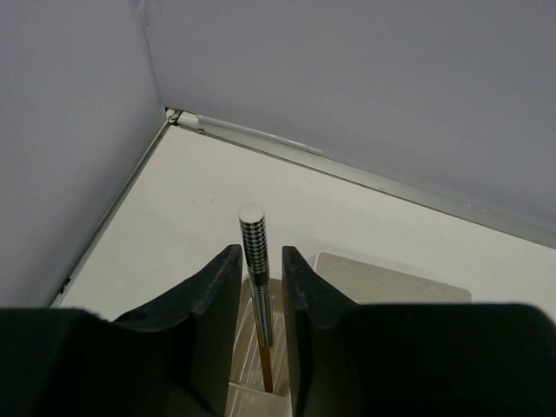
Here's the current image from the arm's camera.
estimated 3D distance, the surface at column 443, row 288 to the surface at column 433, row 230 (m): 0.148
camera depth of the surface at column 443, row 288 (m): 0.251
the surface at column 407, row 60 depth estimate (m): 0.287
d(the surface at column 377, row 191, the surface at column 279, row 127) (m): 0.142
